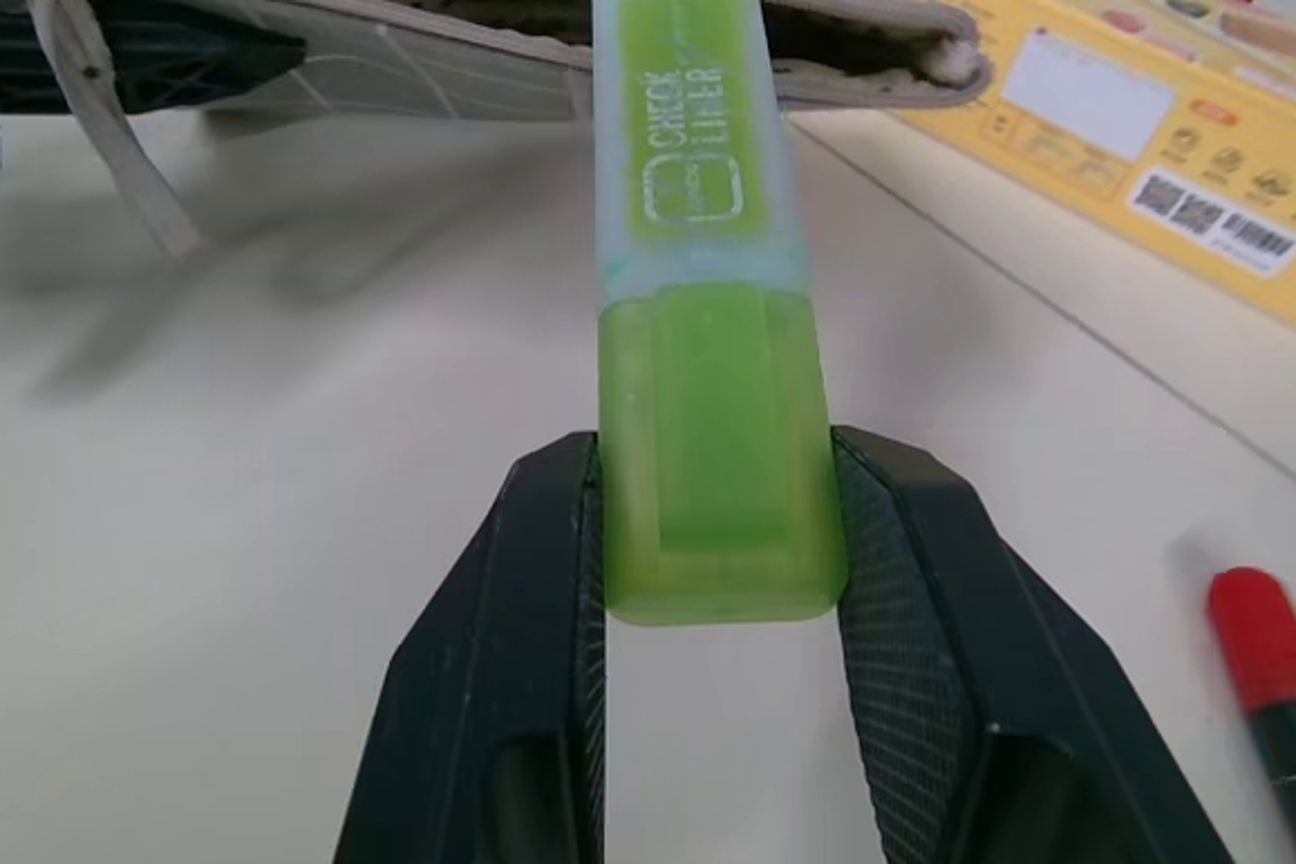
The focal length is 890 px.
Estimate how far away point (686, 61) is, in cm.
11.7
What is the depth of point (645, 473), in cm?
9.0
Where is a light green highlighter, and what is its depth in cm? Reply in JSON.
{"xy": [715, 372], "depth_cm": 9.4}
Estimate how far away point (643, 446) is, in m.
0.091
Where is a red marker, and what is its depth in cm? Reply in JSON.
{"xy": [1279, 674], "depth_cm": 18.5}
